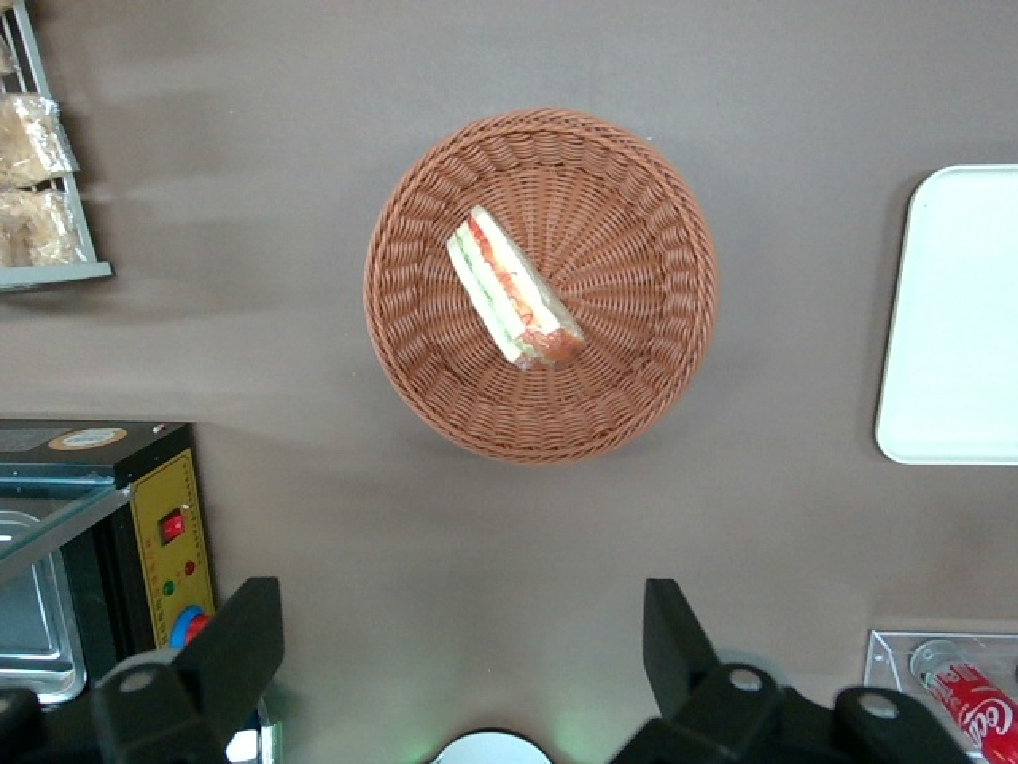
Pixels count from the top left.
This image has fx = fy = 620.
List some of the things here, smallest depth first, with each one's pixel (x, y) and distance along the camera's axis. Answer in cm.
packaged bread: [530, 327]; 44.9 cm
black and yellow oven: [104, 549]; 50.9 cm
brown wicker basket: [610, 223]; 53.0 cm
packaged bread: [42, 229]; 53.7 cm
red soda can: [980, 709]; 54.6 cm
white tray: [950, 397]; 56.6 cm

